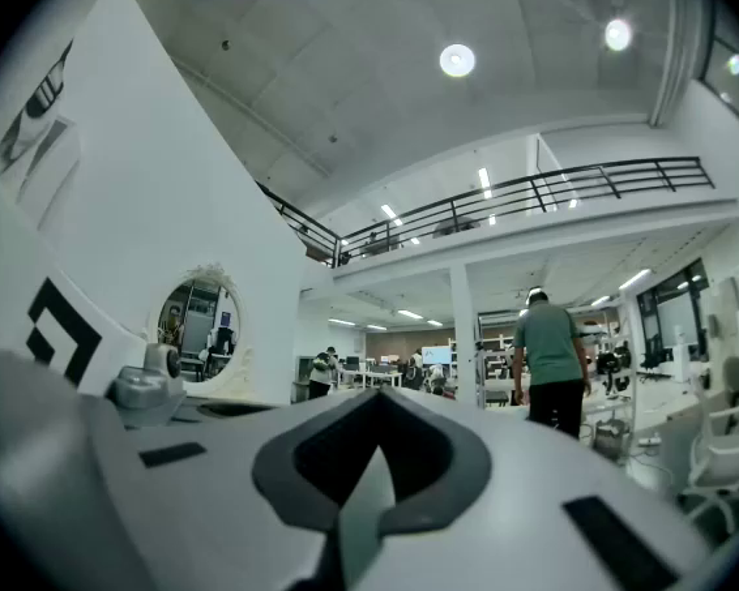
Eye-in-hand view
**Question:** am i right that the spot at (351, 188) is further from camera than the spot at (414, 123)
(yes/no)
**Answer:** Yes

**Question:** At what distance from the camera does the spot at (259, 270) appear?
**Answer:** Roughly 1.19 metres

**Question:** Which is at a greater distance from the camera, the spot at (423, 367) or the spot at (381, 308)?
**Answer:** The spot at (423, 367)

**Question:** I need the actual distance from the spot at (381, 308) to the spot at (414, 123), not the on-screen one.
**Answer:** Roughly 4.05 metres

